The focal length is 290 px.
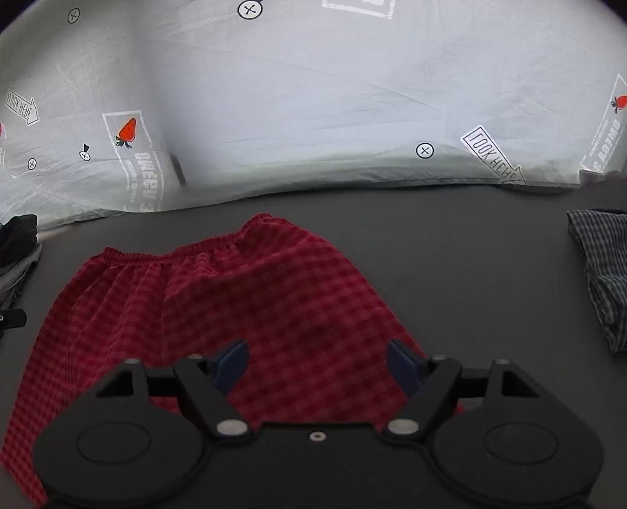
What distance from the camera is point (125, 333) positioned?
0.238 meters

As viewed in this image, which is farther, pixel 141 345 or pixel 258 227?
pixel 258 227

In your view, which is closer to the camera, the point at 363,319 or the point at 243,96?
the point at 363,319

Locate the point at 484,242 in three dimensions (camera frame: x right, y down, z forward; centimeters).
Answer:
(21.1, -3.8, 32.8)

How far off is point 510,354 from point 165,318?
1.098 ft

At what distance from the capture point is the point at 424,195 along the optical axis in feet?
1.330

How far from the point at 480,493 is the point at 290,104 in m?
0.409

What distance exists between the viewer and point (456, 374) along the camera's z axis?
8.0cm

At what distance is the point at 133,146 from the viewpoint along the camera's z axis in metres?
0.375

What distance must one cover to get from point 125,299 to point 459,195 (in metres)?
0.483

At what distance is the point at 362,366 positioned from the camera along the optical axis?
21.1 cm

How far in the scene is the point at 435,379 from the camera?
0.255 ft

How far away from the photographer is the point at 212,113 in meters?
0.343

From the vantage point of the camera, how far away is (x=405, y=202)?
1.304 feet

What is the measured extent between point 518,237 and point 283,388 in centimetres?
35.0

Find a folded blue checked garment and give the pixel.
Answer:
[604,274]

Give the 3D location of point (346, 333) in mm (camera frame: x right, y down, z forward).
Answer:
(21, 50, 229)

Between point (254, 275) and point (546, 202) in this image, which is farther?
point (546, 202)
